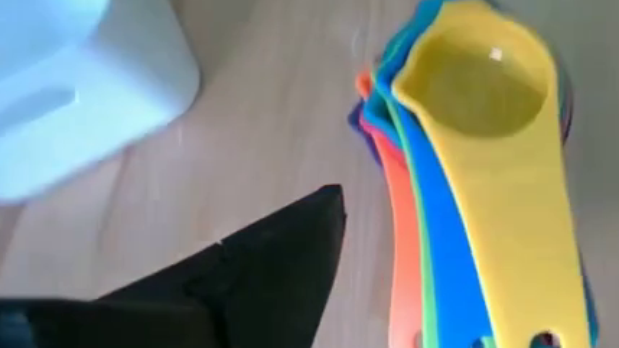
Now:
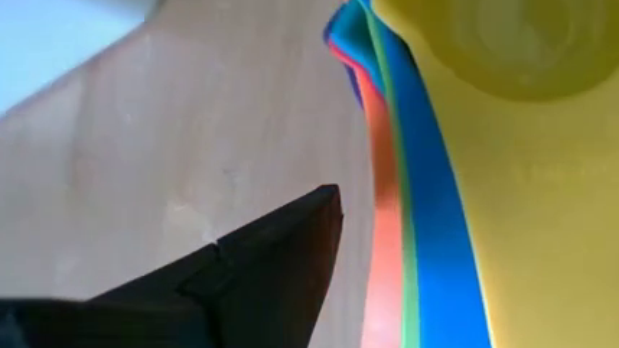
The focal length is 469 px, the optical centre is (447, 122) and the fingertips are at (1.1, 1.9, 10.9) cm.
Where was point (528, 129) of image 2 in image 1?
[489, 154]
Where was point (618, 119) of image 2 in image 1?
[532, 147]
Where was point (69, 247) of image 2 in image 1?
[94, 287]
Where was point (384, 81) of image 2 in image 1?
[401, 137]
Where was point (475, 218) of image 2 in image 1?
[464, 203]
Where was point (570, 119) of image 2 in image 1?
[506, 148]
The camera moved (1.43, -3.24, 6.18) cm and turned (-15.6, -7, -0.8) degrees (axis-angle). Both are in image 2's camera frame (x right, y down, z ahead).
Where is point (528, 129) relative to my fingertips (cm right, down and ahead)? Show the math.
In image 1: (489, 154)
Lens distortion: small
With the camera's turn undone = (489, 154) rotated by (15.6, 7, 0.8) degrees = (550, 25)
Shift in y = 25 − 129 = -104 px
Pixels from centre = 25 − 122 = -97 px
Depth = (focal length × move down − pixels from centre × move ahead) ÷ shift = (469 × (-3.24) − (-97) × 6.18) ÷ (-104) = (-1519.56 − (-599.46)) ÷ (-104) = -920.1 ÷ (-104) = 8.8 cm
Right of the camera = (x − centre x) × depth ÷ focal length = (528 − 447) × 8.8 ÷ 469 = 1.5 cm
Down from the camera = (y − centre y) × depth ÷ focal length = (129 − 122) × 8.8 ÷ 469 = 0.1 cm
Offset = (right, down, depth) − fingertips = (1.5, 0.1, 8.8) − (1.1, 1.9, 10.9) = (0.4, -1.8, -2.1) cm
Between the fingers? no
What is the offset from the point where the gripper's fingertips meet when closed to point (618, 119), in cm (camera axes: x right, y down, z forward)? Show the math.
In image 1: (532, 147)
Lens distortion: small
With the camera's turn undone = (532, 147) rotated by (15.6, 7, 0.8) degrees = (596, 18)
Shift in y = 18 − 119 = -101 px
Pixels from centre = 18 − 122 = -104 px
Depth = (focal length × move down − pixels from centre × move ahead) ÷ shift = (469 × (-3.24) − (-104) × 6.18) ÷ (-101) = (-1519.56 − (-642.72)) ÷ (-101) = -876.84 ÷ (-101) = 8.7 cm
Right of the camera = (x − centre x) × depth ÷ focal length = (618 − 447) × 8.7 ÷ 469 = 3.2 cm
Down from the camera = (y − centre y) × depth ÷ focal length = (119 − 122) × 8.7 ÷ 469 = -0.1 cm
Offset = (right, down, depth) − fingertips = (3.2, -0.1, 8.7) − (1.1, 1.9, 10.9) = (2.1, -2.0, -2.2) cm
Between the fingers? no
